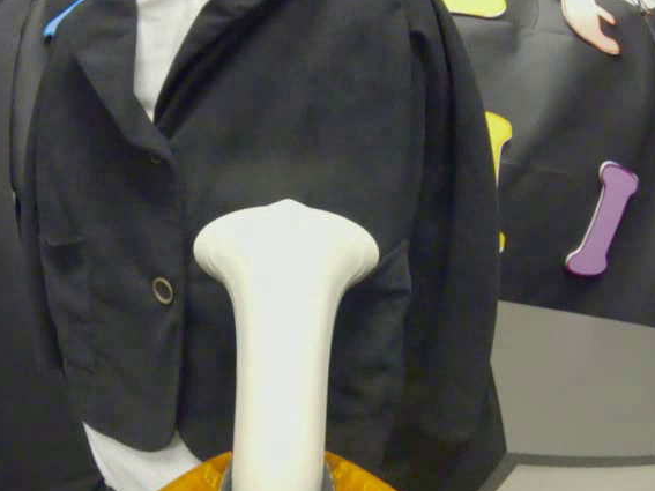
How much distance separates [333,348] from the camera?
25.4cm

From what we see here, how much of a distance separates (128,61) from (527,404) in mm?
474

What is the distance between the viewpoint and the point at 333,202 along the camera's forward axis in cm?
24.6

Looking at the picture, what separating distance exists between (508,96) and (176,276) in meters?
0.70

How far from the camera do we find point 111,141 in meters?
0.26

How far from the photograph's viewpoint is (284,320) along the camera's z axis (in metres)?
0.13

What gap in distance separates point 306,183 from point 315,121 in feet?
0.17

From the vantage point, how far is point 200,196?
26.4 centimetres

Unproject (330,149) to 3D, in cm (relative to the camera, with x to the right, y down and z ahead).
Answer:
(0.4, -7.5, 24.6)

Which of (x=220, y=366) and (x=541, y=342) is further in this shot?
(x=541, y=342)

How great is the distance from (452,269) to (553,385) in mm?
169

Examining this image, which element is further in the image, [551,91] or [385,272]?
[551,91]

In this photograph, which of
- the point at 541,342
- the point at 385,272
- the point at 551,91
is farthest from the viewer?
the point at 551,91

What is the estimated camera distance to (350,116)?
0.24 m

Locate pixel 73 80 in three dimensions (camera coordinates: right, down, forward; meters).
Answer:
(-0.224, -0.196, 0.255)

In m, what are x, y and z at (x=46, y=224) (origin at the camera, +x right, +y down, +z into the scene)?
(-0.266, -0.037, 0.285)

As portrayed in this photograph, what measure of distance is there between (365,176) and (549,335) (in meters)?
0.33

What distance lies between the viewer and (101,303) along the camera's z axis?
0.924ft

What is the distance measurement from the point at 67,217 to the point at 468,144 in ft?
1.12

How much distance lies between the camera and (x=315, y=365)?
0.13 metres

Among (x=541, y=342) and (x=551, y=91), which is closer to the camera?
(x=541, y=342)

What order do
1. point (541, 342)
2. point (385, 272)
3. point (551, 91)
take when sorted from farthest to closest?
point (551, 91), point (541, 342), point (385, 272)

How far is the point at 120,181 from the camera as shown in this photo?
0.868 ft
